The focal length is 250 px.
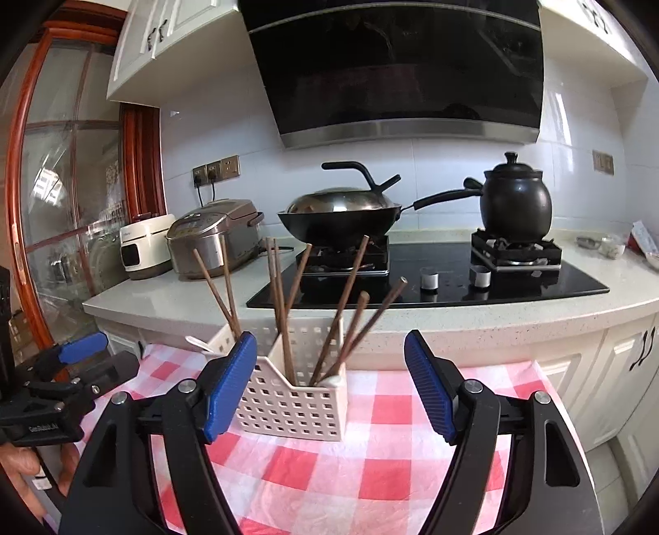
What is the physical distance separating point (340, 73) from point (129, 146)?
1.08 m

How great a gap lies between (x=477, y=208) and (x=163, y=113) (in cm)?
153.0

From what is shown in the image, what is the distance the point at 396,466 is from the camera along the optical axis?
0.23m

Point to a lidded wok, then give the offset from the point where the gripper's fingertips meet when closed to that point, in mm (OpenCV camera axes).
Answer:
(342, 214), offset (21, -149, 357)

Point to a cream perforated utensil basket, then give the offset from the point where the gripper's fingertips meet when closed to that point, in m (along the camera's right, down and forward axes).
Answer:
[293,405], offset (-0.043, 0.112, 0.123)

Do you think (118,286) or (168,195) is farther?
(168,195)

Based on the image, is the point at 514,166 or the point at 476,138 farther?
the point at 476,138

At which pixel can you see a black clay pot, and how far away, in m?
[515, 202], 0.459 m

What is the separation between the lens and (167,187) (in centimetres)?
103.9

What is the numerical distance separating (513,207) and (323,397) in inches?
22.14

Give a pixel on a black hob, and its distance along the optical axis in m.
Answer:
[433, 280], 0.422 m

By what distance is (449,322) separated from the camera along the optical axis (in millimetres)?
343

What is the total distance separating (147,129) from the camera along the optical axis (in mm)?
897

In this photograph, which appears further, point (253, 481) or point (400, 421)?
point (400, 421)

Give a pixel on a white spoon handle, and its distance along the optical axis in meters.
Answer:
(198, 344), 0.239 meters

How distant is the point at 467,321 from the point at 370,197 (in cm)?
33.4

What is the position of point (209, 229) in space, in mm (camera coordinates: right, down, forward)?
(-332, -118, 631)

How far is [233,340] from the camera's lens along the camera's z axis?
30.7 cm

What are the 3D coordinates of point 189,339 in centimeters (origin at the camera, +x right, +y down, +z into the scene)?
(-15.2, 7.2, 23.6)

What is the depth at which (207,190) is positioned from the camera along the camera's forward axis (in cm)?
99.4

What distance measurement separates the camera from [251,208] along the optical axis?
2.681ft

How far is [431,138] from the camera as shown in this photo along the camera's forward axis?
2.467ft
